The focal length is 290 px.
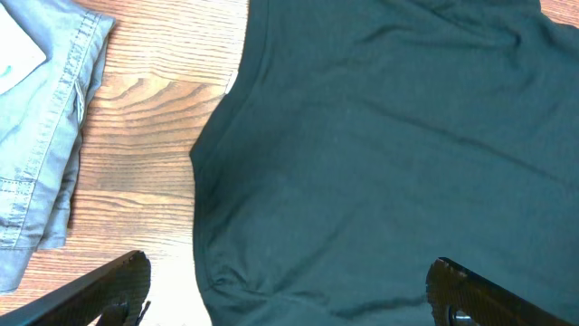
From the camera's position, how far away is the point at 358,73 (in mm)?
330

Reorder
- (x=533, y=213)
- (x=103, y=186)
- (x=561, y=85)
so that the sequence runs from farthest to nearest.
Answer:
1. (x=533, y=213)
2. (x=561, y=85)
3. (x=103, y=186)

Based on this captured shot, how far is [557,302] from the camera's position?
0.435m

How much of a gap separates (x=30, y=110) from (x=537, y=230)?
0.601 m

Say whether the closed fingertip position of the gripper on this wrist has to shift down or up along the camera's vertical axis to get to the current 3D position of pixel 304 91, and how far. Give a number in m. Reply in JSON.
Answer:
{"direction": "up", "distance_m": 0.113}

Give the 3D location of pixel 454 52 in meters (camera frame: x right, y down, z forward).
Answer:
(0.192, -0.130, 0.342)

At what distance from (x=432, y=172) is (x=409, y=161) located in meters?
0.036

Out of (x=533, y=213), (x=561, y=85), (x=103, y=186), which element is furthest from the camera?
(x=533, y=213)

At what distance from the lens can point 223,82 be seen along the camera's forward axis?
0.310 meters

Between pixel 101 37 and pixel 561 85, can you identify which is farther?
pixel 561 85

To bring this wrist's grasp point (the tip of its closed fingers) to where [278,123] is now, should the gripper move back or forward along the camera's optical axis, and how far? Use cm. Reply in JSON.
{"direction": "forward", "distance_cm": 22.9}

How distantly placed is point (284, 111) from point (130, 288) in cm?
25.9

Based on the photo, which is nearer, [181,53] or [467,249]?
[181,53]

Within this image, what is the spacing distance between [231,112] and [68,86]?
0.469ft

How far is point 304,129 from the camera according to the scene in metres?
0.331

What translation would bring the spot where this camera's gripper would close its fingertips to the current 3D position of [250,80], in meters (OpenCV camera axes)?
(-0.043, -0.123, 0.218)

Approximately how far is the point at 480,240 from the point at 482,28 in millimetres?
272

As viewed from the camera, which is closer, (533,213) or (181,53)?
(181,53)

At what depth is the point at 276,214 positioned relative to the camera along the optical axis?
348 millimetres

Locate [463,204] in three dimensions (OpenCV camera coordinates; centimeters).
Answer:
(22.7, 5.3, 38.4)

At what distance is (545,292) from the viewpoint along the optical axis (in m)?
0.431

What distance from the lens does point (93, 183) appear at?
31.0 cm

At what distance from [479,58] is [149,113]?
383mm

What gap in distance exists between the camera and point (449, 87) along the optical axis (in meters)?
0.349

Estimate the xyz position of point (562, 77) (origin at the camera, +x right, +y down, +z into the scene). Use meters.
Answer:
(0.343, -0.109, 0.368)

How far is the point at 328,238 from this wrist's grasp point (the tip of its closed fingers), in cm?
28.0

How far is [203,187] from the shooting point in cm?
32.8
